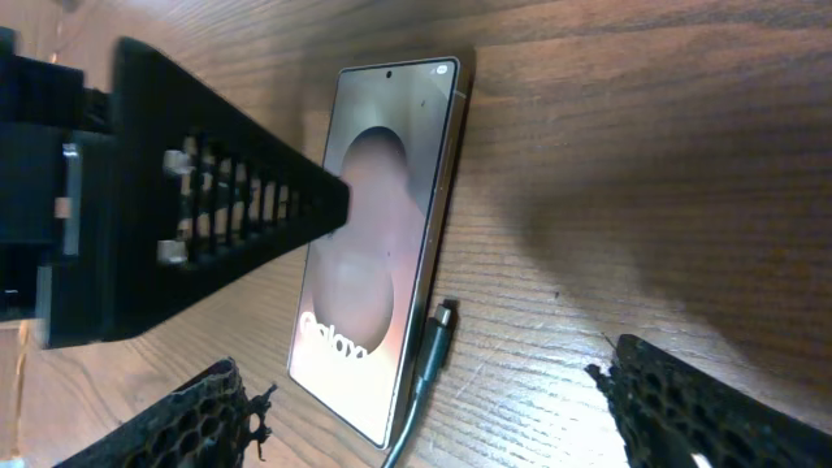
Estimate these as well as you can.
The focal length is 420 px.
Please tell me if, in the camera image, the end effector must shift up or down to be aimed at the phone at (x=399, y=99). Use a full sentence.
In the wrist camera frame, the gripper points at the phone at (x=399, y=99) by going up.
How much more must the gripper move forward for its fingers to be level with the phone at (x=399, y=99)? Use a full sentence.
To be level with the phone at (x=399, y=99), the gripper must still advance 4.7 in.
